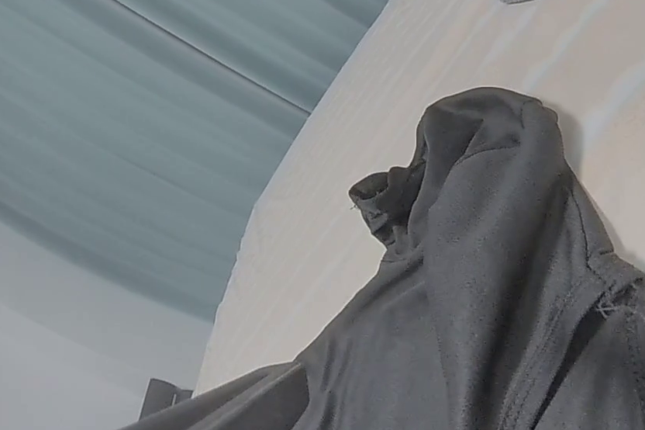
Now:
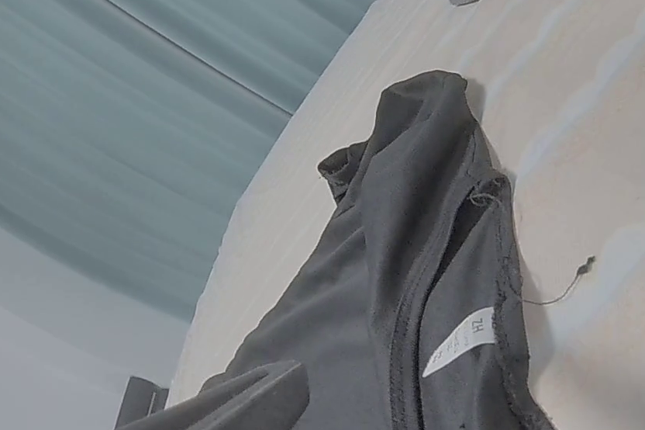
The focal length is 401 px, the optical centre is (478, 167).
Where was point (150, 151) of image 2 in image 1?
[164, 152]
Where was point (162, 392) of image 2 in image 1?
[184, 394]
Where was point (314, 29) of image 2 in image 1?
[328, 22]
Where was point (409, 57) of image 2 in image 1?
[450, 63]
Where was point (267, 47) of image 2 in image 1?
[282, 43]
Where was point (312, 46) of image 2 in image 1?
[326, 39]
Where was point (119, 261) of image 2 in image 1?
[136, 262]
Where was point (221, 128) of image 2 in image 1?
[236, 127]
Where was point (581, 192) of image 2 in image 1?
out of view
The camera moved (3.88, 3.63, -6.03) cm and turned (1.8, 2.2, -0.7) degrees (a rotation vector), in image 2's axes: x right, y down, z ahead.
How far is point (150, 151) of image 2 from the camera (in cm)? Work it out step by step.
Match in image 1: (164, 152)
Lens distortion: too large to triangulate
Estimated depth: about 150.6 cm
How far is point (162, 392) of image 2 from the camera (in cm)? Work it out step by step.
Match in image 1: (184, 394)
Lens distortion: too large to triangulate
Estimated depth: about 165.1 cm
